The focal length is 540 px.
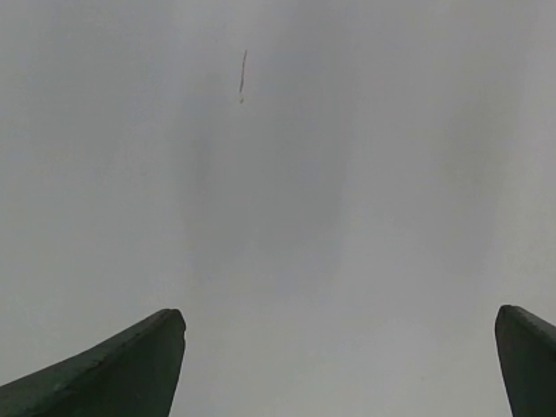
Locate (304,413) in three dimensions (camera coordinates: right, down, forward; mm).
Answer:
(14, 110, 282)

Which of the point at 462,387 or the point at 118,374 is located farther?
the point at 462,387

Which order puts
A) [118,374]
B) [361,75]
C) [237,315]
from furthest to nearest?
[237,315]
[361,75]
[118,374]

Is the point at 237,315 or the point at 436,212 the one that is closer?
the point at 436,212

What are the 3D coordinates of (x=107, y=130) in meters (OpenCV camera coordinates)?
(-0.083, -0.037, 0.282)

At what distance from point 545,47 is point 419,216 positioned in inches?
3.88

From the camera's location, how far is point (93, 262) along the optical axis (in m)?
0.290

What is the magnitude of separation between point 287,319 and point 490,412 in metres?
0.118

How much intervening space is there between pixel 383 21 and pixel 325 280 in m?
0.128

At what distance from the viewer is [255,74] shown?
268 mm

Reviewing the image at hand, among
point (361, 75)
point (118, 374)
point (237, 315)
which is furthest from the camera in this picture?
point (237, 315)

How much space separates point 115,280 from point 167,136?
0.079 meters

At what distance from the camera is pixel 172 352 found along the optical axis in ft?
0.466

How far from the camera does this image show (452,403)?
269 mm

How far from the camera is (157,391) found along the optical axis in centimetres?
13.0

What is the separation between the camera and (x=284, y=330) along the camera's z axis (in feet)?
0.915

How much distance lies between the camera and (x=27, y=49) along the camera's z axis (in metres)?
0.284

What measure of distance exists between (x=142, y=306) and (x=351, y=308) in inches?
4.29

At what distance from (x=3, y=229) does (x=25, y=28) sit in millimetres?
100

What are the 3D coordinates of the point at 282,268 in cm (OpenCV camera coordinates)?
(0.2, 3.0, 27.6)

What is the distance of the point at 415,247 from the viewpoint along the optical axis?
265 mm

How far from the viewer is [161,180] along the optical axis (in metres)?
0.280
